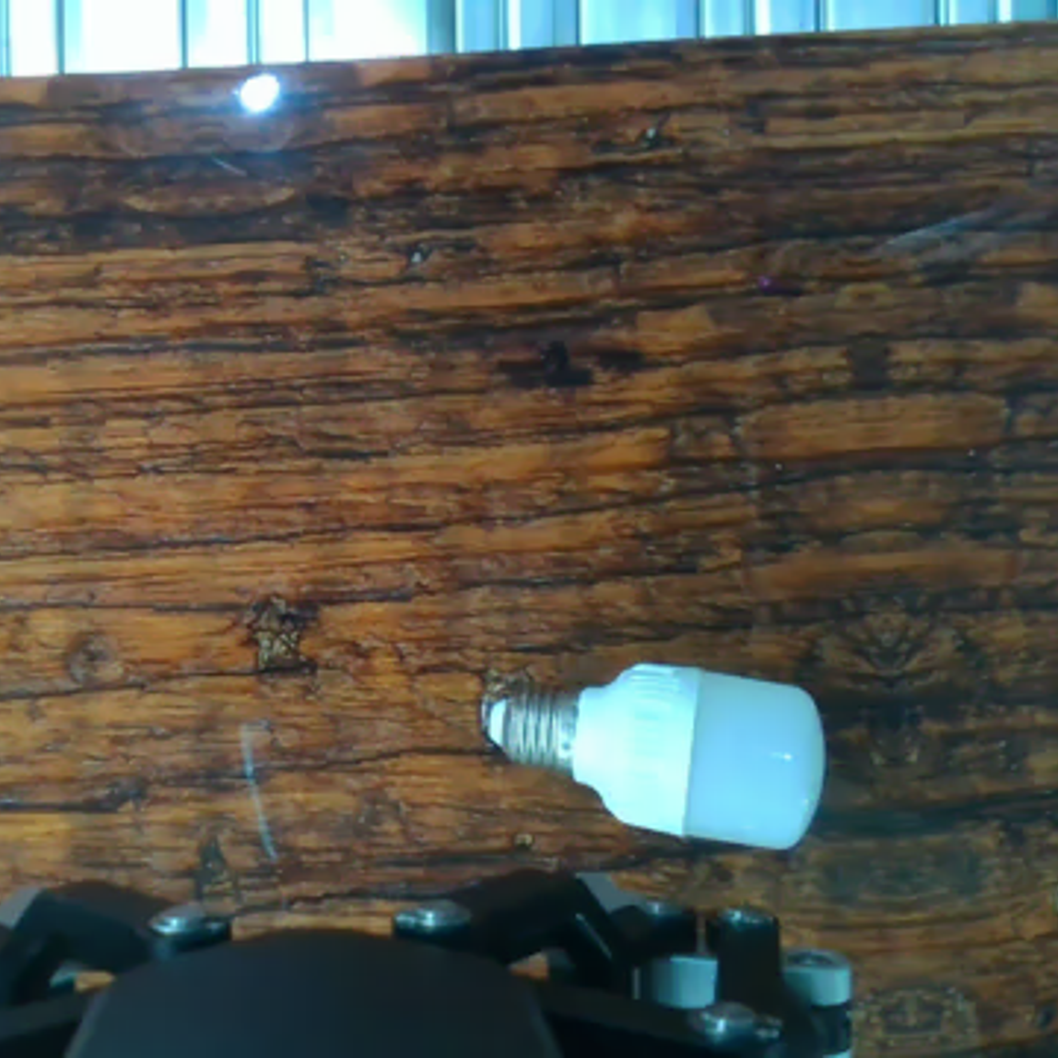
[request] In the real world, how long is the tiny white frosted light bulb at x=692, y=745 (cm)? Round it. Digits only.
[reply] 10
